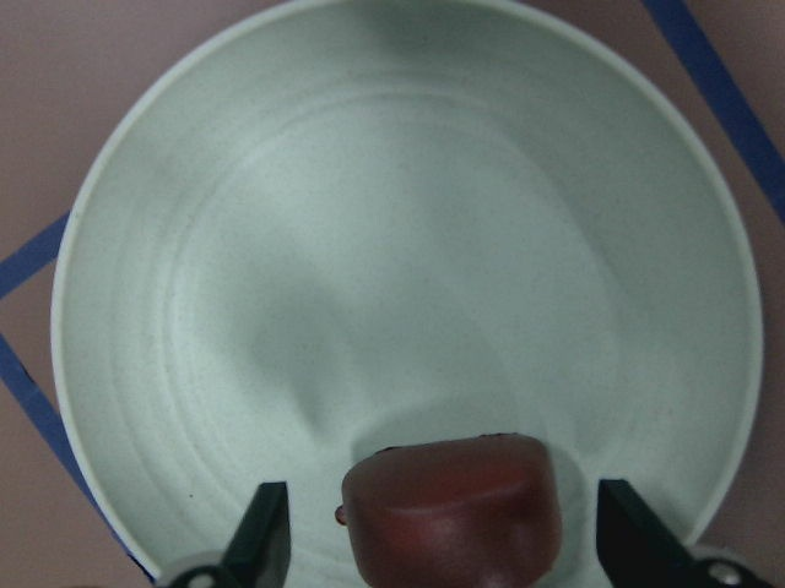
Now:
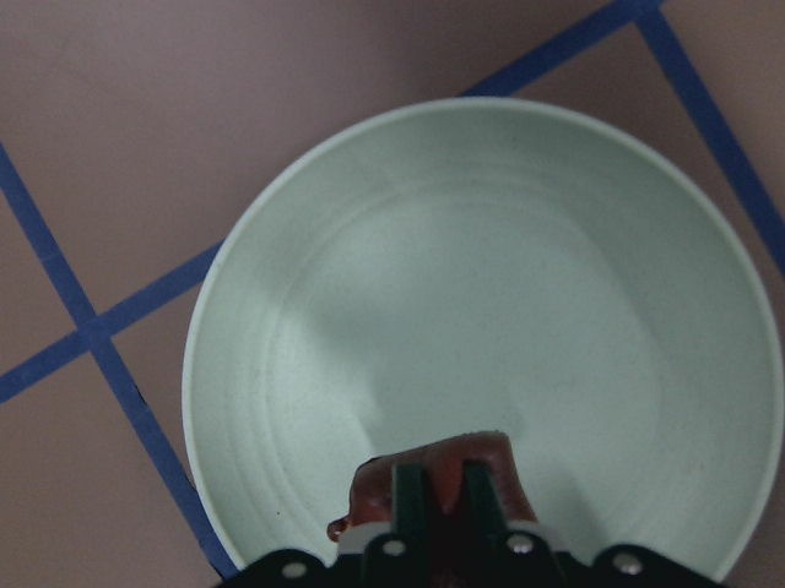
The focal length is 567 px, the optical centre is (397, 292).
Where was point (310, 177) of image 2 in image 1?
[180, 99]
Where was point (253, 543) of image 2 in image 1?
[160, 533]
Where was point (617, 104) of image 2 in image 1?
out of view
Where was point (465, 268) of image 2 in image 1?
[383, 201]
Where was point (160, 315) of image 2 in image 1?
[39, 281]
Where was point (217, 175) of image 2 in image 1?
[86, 111]
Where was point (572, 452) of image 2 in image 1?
[521, 405]
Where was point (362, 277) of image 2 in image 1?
[264, 220]
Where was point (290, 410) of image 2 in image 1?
[195, 380]
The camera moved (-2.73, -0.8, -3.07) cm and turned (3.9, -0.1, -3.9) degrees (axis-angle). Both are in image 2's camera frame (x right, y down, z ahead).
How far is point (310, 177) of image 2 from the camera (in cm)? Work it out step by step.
Match in image 1: (180, 99)
Lens distortion: small
Corrected for the turn = (180, 99) rotated by (-3.9, 0.1, 3.9) degrees = (198, 127)
Disparity in x = 198 − 310 = -112 px
Pixels from centre = 198 − 397 = -199 px
Depth = (focal length × move right − pixels from centre × move ahead) ÷ disparity = (567 × (-2.73) − (-199) × (-3.07)) ÷ (-112) = (-1547.91 − 610.93) ÷ (-112) = -2158.84 ÷ (-112) = 19.3 cm
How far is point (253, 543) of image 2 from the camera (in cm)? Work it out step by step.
Match in image 1: (160, 533)
Lens distortion: small
Corrected for the turn = (160, 533) rotated by (-3.9, 0.1, 3.9) degrees = (136, 562)
Disparity in x = 136 − 253 = -117 px
Pixels from centre = 136 − 397 = -261 px
Depth = (focal length × move right − pixels from centre × move ahead) ÷ disparity = (567 × (-2.73) − (-261) × (-3.07)) ÷ (-117) = (-1547.91 − 801.27) ÷ (-117) = -2349.18 ÷ (-117) = 20.1 cm
